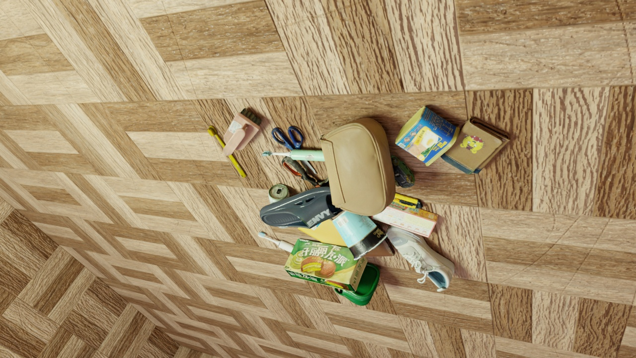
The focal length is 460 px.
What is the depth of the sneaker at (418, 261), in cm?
122.7
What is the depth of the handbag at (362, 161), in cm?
98.4
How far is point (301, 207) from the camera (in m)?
1.176
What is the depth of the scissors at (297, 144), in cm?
113.2
